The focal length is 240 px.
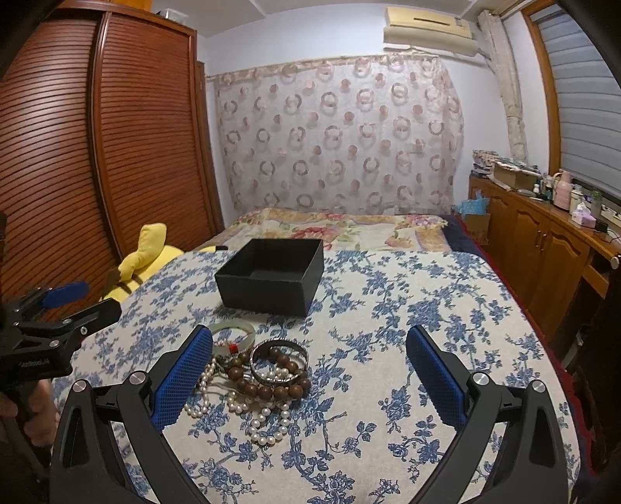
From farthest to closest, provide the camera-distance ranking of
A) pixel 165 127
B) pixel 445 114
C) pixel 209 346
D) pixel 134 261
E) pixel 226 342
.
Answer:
pixel 445 114, pixel 165 127, pixel 134 261, pixel 226 342, pixel 209 346

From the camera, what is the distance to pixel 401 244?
43.43 inches

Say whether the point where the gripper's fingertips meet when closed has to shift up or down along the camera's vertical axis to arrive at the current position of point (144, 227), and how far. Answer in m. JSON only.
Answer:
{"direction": "up", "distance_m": 0.145}

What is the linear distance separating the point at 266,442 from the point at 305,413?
1.80 inches

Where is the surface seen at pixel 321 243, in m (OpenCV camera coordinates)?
(0.020, -0.028, 0.374)

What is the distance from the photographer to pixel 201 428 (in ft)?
0.55

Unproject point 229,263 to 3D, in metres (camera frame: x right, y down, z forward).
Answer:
(-0.120, 0.002, 0.345)

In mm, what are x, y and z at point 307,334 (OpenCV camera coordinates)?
(-2, 87, 279)

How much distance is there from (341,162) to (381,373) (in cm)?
205.8

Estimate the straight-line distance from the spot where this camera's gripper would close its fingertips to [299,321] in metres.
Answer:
0.17

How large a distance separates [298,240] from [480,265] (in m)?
0.34

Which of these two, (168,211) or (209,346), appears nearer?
(209,346)

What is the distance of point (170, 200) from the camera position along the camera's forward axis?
1051mm

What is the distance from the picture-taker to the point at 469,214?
1.50 m

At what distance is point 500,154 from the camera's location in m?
1.56

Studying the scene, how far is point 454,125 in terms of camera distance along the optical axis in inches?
62.15

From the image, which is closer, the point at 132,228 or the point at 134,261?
the point at 134,261

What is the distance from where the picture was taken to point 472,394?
0.06 meters

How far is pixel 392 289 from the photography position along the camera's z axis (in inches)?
13.35

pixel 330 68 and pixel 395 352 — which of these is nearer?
pixel 395 352

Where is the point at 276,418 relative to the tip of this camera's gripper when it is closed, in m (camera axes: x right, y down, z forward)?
(-0.030, 0.106, 0.053)

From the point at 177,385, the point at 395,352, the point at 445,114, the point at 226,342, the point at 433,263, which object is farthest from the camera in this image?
the point at 445,114

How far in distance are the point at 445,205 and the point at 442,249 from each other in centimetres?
121.2

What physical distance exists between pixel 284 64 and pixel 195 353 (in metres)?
2.41

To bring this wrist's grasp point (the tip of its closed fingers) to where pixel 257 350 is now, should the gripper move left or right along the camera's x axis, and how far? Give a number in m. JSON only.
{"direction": "left", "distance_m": 0.056}

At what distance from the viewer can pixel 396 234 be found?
1213 millimetres

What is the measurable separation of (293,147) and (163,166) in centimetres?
132.3
